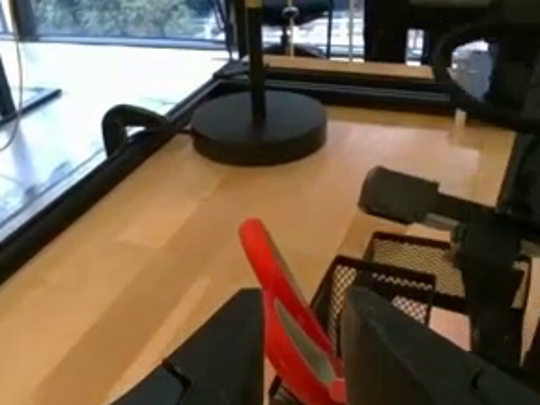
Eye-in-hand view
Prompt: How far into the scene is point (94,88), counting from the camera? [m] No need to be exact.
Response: Somewhere near 3.20 m.

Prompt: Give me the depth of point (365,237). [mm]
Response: Roughly 516 mm.

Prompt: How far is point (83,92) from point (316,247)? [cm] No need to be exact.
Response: Best guess: 290 cm.

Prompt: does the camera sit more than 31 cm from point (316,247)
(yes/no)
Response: yes

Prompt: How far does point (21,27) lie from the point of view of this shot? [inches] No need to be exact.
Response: Roughly 149 in from the viewpoint.

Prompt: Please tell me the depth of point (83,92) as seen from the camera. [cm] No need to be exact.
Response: Maybe 315 cm.

